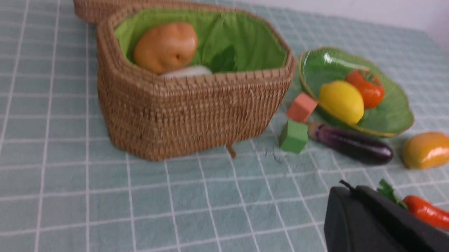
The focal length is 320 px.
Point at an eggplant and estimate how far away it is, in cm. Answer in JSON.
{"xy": [357, 145], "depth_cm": 52.3}
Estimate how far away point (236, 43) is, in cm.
52.6
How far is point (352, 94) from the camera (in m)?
0.560
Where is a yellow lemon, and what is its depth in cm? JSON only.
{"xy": [340, 98], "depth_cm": 55.8}
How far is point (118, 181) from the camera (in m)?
0.403
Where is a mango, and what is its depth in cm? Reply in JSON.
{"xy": [426, 147], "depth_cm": 54.8}
